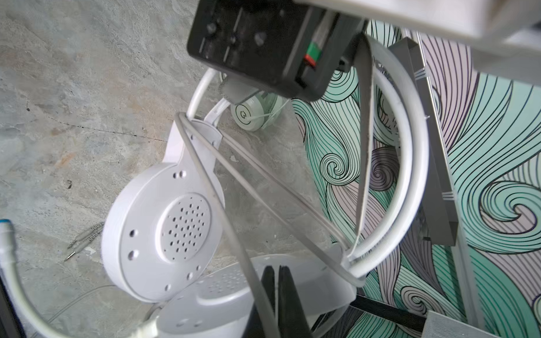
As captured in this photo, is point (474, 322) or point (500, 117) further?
point (474, 322)

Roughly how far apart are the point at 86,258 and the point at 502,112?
2.692 ft

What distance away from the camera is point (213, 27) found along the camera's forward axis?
0.09 metres

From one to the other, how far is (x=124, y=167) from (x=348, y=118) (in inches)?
23.69

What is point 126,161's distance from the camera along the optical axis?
381mm

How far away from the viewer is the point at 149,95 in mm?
421

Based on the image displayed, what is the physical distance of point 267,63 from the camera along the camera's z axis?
2.82 inches

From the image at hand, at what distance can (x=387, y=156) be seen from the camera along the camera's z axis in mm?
574

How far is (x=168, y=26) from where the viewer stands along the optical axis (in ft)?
1.53

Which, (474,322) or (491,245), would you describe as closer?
(491,245)

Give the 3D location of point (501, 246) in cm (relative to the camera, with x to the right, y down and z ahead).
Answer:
(53.4, 16.8, 44.2)

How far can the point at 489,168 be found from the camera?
1.396ft

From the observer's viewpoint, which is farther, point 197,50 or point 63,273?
point 63,273

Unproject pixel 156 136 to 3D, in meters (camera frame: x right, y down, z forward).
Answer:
(-0.238, -0.064, 0.420)

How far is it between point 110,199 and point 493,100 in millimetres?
776

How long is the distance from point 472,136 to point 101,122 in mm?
768

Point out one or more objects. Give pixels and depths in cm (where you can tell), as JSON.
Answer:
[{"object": "mint headphones", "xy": [251, 113], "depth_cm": 49.1}, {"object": "thin cable", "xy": [223, 213]}]

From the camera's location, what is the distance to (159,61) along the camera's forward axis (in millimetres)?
442
